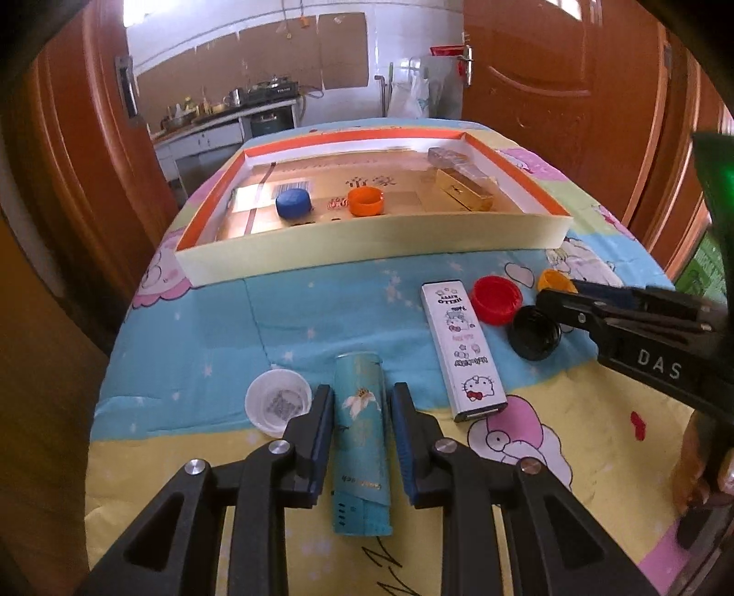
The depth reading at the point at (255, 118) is 130.3 cm.
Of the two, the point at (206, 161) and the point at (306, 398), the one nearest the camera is the point at (306, 398).
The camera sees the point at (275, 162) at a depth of 31.2 cm.
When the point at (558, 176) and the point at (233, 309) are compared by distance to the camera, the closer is the point at (233, 309).
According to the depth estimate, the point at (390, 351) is 13.9 cm from the camera.
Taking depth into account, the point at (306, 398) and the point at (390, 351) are 4.8 cm apart.
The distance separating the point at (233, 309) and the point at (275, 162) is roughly 25.2 cm.
